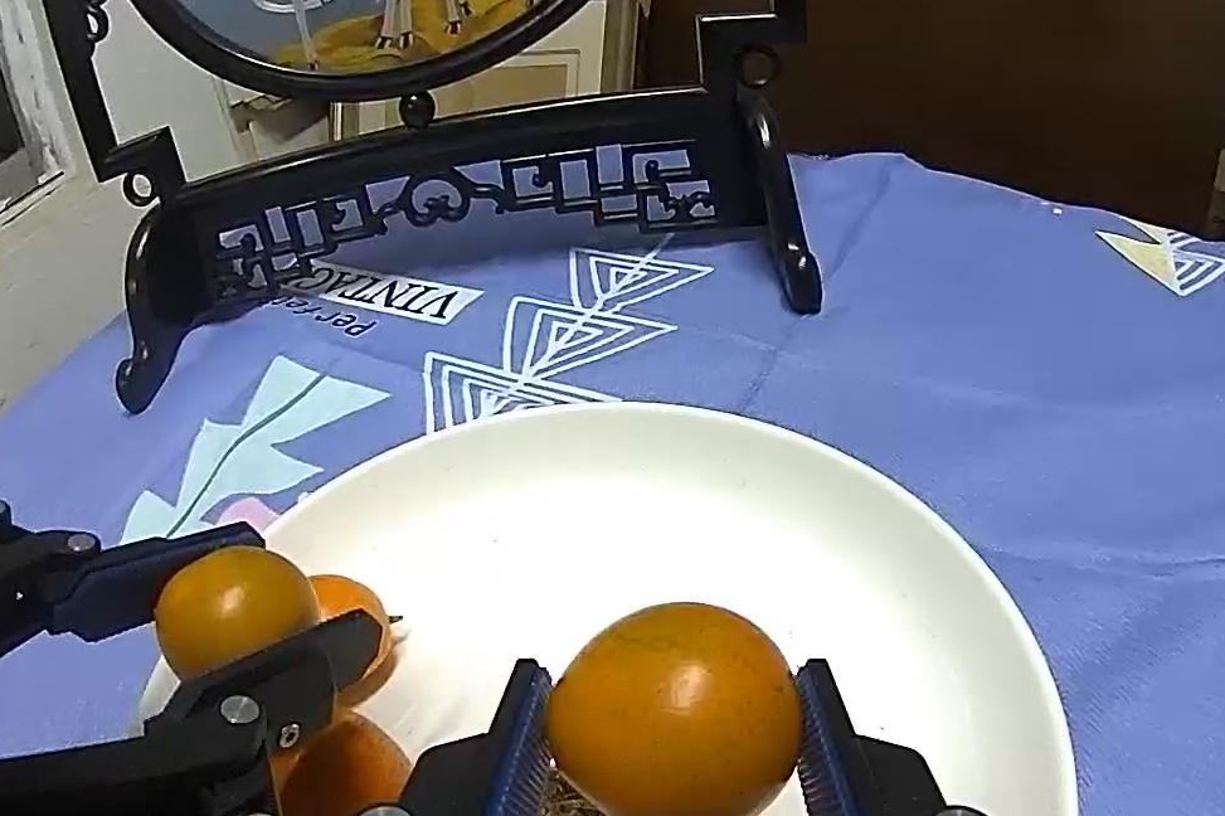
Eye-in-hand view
the yellow fruit at (672,720) breadth	3.4 cm
Distance (the yellow fruit at (672,720), the black carved stand at (694,159))	36.0 cm
